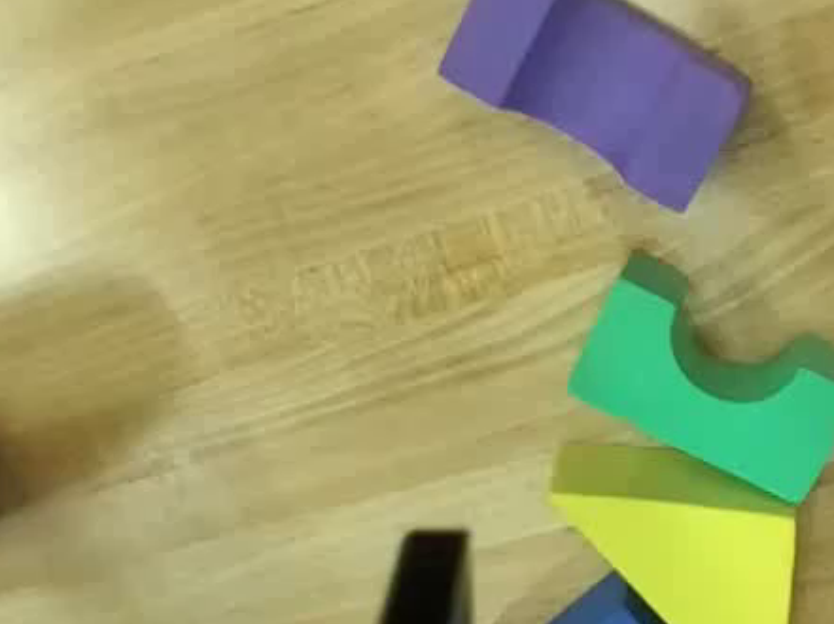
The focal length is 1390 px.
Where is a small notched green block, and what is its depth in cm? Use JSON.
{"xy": [712, 426], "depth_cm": 38.6}
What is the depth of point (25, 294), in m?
0.44
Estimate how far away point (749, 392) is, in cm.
39.0
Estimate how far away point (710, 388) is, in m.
0.39
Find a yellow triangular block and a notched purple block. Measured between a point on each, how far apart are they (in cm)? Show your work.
Yellow triangular block: at (723, 562), depth ≈ 39.9 cm
Notched purple block: at (598, 76), depth ≈ 37.2 cm
Difference across the image ≈ 13.8 cm
Depth difference = 39.9 − 37.2 = 2.7 cm
Total distance = √(difference across the image² + depth difference²) = √(13.8² + 2.7²) = 14.1 cm
